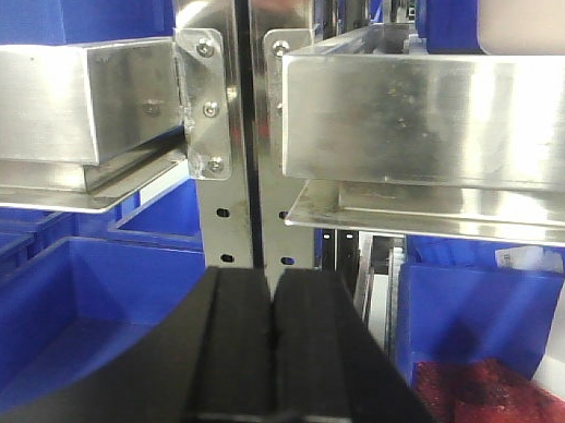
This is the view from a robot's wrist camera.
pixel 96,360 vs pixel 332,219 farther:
Pixel 96,360
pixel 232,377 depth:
78 millimeters
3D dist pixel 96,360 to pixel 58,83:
676 millimeters
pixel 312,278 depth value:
111 millimeters
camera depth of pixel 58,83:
303 millimeters
